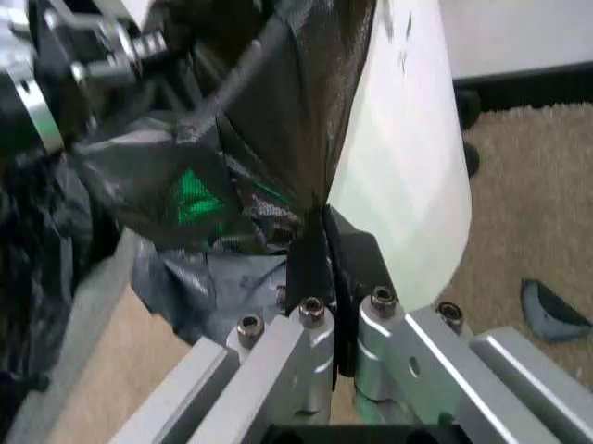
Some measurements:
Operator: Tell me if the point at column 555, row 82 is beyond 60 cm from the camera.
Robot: no
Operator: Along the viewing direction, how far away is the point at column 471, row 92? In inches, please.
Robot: 19.6 in
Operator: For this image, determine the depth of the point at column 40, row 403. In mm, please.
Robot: 720 mm
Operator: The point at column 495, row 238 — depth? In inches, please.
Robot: 16.4 in
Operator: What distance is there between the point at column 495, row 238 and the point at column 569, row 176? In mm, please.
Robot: 109 mm
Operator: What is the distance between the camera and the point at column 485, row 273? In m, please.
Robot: 0.404 m
